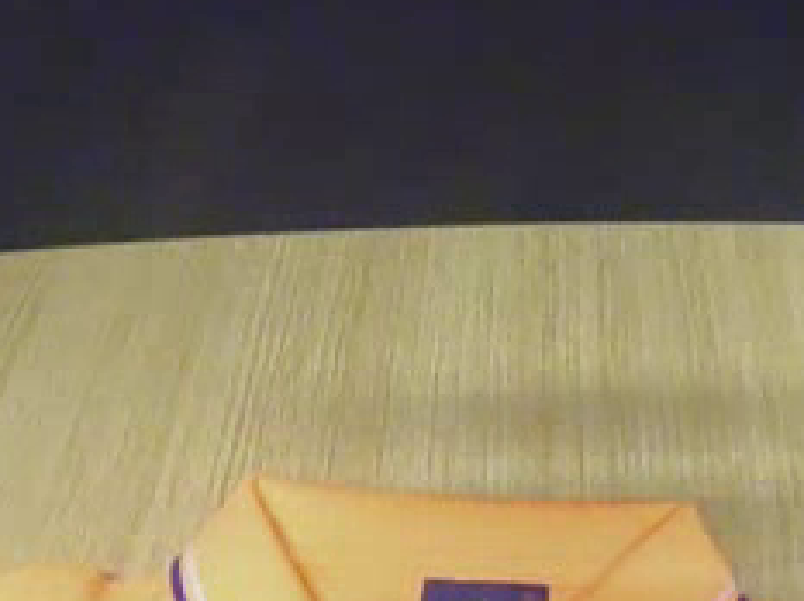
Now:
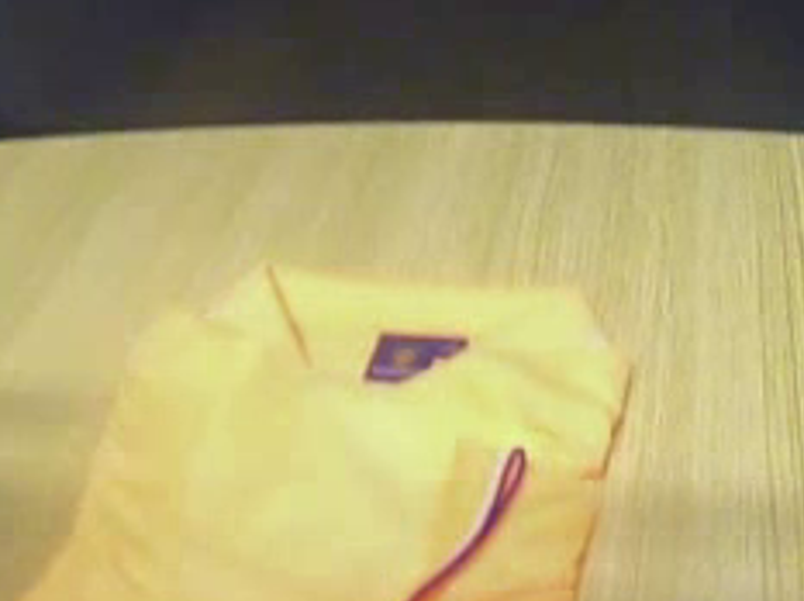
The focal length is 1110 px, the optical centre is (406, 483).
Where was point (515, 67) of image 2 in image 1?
[548, 153]
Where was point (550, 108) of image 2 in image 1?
[589, 202]
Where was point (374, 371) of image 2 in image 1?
out of view
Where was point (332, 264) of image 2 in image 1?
[343, 451]
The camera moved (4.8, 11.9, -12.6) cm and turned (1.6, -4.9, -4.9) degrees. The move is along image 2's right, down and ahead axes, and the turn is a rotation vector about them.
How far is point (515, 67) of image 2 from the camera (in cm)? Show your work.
Same point in image 1: (548, 153)
Lens distortion: too large to triangulate
Depth by eye: about 55.6 cm
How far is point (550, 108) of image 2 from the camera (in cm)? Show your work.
Same point in image 1: (589, 202)
Lens distortion: too large to triangulate
Depth by eye: about 57.6 cm
